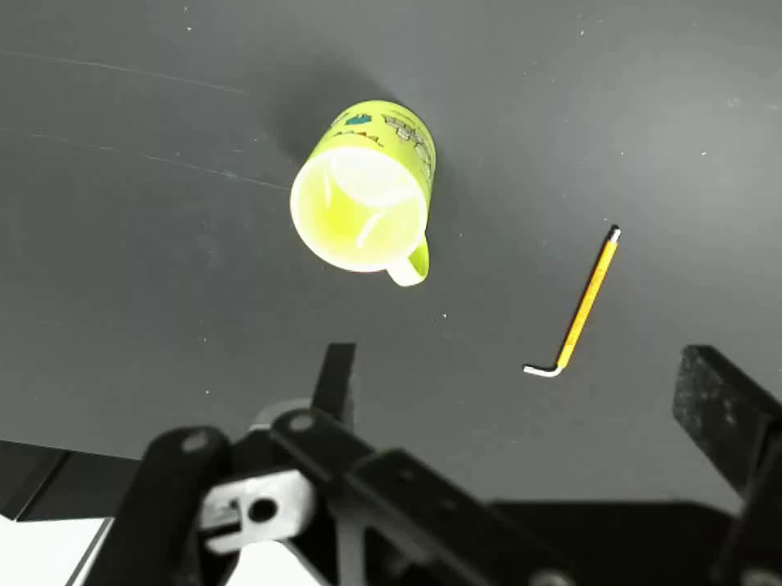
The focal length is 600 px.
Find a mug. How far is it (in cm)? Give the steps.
Position in the image: (361, 190)
Endpoints: (356, 271), (368, 101)
Apparent size = √((368 - 356)² + (271 - 101)²) = 170 px
Real size ≈ 12.2 cm
Depth = focal length × real size / apparent size = 600 × 12.2 / 170 = 43.1 cm
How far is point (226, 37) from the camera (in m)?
0.414
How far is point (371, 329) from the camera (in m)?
0.548
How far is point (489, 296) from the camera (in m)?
0.515
